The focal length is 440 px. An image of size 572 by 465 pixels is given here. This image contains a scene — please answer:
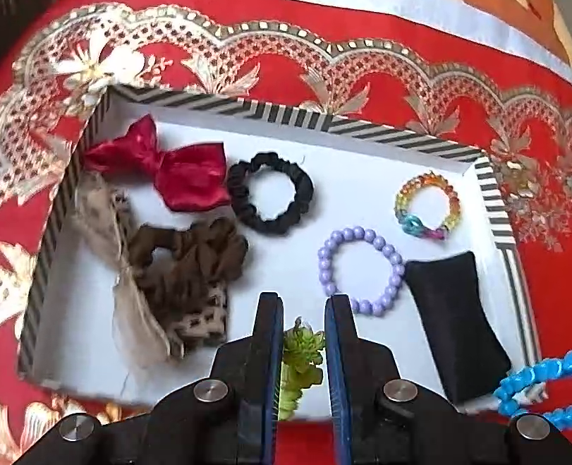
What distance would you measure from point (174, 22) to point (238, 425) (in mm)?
388

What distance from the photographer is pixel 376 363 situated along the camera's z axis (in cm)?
9.3

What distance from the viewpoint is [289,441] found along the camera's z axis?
0.789ft

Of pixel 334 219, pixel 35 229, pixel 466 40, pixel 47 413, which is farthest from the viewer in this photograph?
pixel 466 40

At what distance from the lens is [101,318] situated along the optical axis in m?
0.251

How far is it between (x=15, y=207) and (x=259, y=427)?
0.925 ft

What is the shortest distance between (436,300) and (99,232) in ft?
0.724

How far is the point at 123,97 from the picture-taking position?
31.5cm

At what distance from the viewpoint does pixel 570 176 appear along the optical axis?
1.447ft

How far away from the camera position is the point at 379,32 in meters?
0.410

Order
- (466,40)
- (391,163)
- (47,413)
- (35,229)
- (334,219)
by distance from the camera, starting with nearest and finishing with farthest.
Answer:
(47,413), (35,229), (334,219), (391,163), (466,40)

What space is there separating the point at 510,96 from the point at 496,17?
103 millimetres

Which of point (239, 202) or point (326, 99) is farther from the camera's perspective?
point (326, 99)

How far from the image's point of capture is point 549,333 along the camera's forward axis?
319 millimetres

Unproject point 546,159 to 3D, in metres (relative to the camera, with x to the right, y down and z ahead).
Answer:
(0.305, -0.082, 0.441)

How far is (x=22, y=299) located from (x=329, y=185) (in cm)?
24.3

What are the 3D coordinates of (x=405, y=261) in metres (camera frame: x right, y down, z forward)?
(0.090, 0.022, 0.322)

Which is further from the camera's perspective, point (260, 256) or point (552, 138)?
point (552, 138)

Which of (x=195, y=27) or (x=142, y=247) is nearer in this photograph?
(x=142, y=247)

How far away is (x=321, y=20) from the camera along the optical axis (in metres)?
0.405

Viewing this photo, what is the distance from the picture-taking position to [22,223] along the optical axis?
27.1cm

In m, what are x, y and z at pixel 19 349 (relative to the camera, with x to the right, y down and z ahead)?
(-0.141, 0.064, 0.193)

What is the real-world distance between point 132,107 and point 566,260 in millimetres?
422
